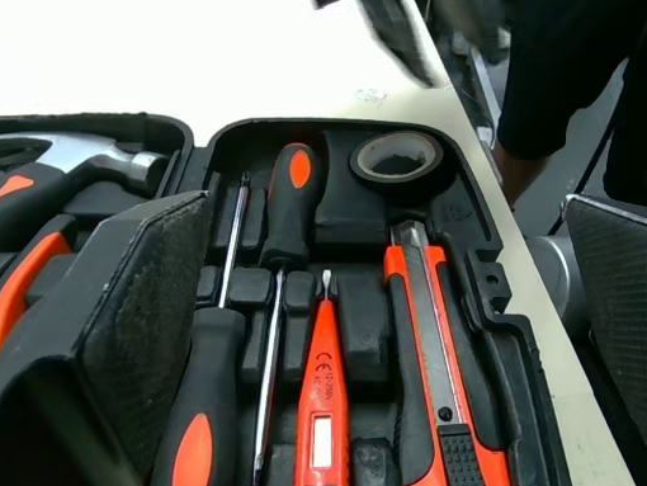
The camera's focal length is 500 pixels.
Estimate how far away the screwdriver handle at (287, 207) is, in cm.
25.0
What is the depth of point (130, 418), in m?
0.07
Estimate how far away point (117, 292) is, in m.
0.06
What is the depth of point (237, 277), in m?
0.21
